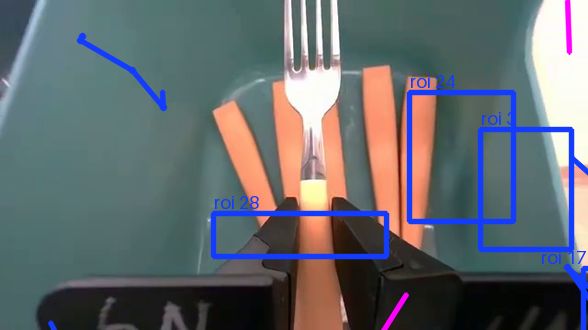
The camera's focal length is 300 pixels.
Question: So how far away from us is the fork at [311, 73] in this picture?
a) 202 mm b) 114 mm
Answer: b)

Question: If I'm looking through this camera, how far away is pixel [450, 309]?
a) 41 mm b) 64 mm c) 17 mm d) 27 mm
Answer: a)

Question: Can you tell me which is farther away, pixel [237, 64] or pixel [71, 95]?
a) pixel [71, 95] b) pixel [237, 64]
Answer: b)

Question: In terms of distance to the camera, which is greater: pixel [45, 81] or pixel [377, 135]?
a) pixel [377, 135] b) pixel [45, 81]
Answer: a)

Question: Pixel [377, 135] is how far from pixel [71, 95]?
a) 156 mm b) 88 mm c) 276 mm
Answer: a)

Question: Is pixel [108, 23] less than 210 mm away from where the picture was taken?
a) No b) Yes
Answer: b)

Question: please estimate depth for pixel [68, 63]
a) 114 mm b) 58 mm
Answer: a)

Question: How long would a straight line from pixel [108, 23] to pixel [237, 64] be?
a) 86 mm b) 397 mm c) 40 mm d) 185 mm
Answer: a)

